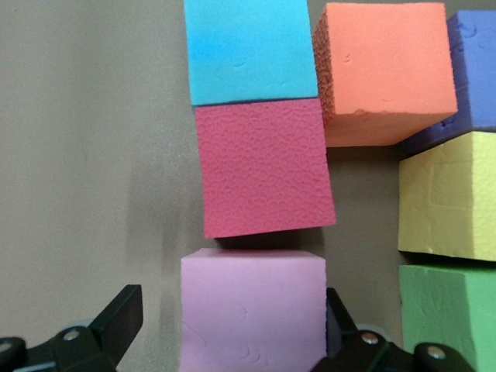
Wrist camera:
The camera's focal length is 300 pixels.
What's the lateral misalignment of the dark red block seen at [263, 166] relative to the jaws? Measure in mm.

It's 17 millimeters to the right.

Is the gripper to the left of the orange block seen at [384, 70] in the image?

Yes.

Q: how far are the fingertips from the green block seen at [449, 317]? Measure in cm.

The green block seen at [449, 317] is 11.0 centimeters away.

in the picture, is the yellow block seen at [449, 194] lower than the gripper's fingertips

No.

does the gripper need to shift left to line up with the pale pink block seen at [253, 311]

No.

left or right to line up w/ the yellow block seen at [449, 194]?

Right, judging by the image.

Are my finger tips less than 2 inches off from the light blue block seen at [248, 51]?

No.

